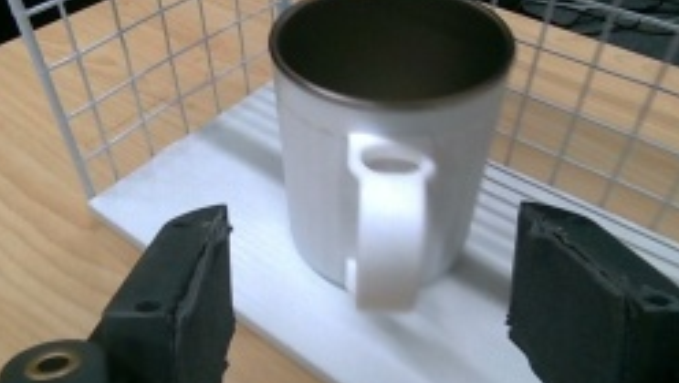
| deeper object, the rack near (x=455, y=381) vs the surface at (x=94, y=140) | surface at (x=94, y=140) |
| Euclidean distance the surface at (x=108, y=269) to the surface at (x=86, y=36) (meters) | 0.234 |
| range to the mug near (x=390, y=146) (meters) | 0.189 |
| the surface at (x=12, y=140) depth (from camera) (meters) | 0.354 |
